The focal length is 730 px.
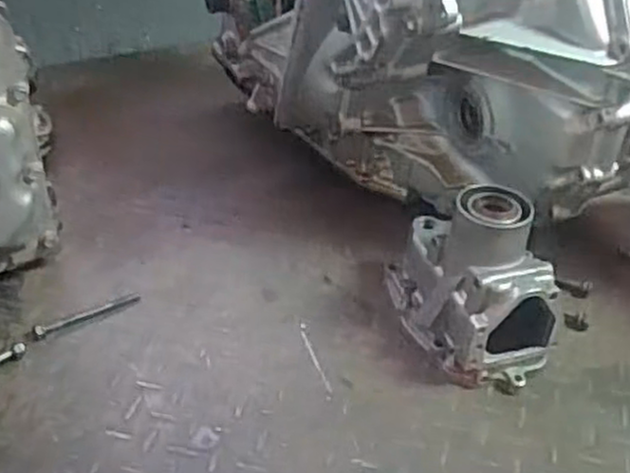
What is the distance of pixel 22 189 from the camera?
0.65 meters

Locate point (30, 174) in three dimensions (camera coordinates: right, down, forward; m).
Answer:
(-0.253, -0.055, 0.649)

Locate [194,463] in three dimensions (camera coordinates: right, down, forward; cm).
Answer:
(-9.4, 17.5, 56.6)

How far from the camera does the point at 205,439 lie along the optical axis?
585mm

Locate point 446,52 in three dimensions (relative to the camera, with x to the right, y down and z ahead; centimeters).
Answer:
(12.1, -17.0, 67.7)

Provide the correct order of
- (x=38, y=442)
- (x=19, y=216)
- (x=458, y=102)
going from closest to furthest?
(x=38, y=442), (x=19, y=216), (x=458, y=102)

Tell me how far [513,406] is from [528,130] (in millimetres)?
268

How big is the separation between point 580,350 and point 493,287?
0.473 ft

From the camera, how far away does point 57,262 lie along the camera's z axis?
0.76 meters

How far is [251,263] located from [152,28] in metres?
1.86

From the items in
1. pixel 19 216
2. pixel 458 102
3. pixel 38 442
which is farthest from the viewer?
pixel 458 102

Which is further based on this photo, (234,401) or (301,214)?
(301,214)

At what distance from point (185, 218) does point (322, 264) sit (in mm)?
170

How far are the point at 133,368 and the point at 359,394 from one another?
20.0cm

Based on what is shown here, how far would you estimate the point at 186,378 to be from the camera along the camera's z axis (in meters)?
0.64

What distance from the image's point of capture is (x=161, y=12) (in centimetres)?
241.0

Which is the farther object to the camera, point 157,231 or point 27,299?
point 157,231

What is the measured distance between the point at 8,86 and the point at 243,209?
0.31m

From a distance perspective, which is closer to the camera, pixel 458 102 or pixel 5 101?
pixel 5 101

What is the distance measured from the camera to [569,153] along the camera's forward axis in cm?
70.1

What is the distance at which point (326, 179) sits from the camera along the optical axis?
35.38 inches

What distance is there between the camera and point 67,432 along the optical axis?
23.11 inches

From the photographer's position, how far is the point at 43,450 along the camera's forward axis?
22.54 inches
